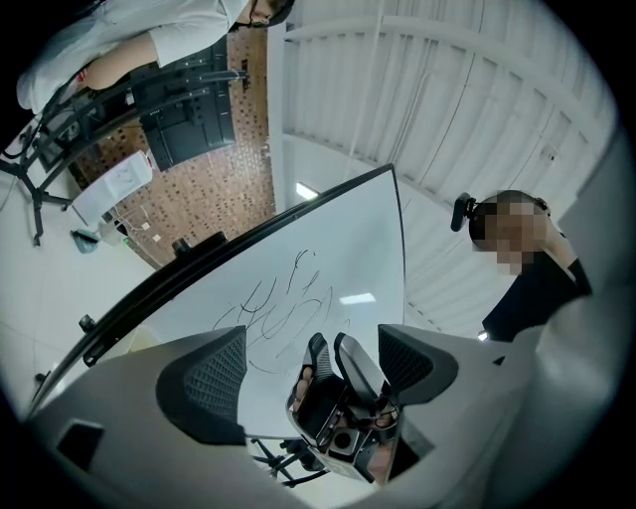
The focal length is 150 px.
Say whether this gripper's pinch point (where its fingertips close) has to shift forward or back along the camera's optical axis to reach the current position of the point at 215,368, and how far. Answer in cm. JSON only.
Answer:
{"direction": "back", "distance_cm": 6.3}

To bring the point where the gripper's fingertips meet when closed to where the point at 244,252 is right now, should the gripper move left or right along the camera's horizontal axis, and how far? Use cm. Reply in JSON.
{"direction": "left", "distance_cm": 11.1}

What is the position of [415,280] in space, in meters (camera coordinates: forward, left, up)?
(2.053, -1.553, -0.477)

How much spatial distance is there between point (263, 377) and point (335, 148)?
2.165m

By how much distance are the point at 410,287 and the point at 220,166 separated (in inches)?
134.87

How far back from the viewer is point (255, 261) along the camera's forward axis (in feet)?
0.717

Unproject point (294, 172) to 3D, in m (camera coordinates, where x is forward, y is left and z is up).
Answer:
(2.616, 0.399, 1.463)

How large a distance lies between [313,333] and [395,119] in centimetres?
189.5

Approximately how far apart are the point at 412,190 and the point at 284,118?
2.124 metres

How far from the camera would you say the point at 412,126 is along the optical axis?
1055mm

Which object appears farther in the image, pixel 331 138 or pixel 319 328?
pixel 331 138

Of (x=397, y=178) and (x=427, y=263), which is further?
(x=427, y=263)

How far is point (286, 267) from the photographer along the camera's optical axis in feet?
0.836

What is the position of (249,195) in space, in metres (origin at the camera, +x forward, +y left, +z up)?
(2.408, 1.151, 0.960)

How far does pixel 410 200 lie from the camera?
4.975 feet

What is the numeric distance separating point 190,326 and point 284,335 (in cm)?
17.1

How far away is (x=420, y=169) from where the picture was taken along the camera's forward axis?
1256mm

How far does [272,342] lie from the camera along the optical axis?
0.255 metres

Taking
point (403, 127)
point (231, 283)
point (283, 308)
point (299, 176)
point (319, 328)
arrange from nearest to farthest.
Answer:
point (231, 283), point (283, 308), point (319, 328), point (403, 127), point (299, 176)

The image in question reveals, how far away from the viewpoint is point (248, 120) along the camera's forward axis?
5.039ft

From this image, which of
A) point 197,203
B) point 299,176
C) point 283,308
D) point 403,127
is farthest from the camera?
point 299,176

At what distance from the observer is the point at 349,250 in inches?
14.14

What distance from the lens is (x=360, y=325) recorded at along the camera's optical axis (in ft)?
1.514

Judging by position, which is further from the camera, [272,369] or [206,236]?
[206,236]

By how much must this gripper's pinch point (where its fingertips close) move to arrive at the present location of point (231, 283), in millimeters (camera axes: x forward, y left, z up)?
(88, 131, 5)

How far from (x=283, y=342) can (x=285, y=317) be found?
0.195 feet

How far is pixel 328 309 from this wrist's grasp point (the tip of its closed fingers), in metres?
0.249
